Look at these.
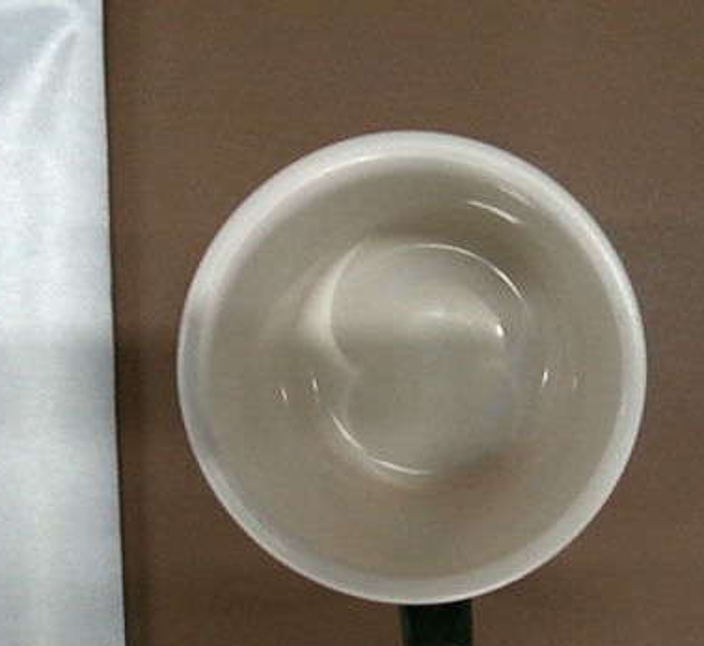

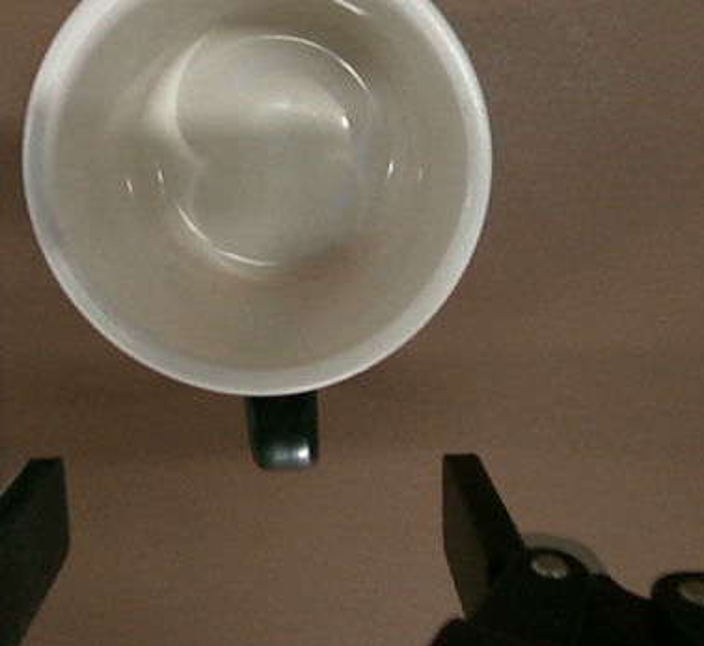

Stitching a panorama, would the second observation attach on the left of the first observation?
no
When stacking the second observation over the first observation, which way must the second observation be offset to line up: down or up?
down
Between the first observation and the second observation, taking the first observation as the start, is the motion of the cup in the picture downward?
no
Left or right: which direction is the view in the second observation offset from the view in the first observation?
right
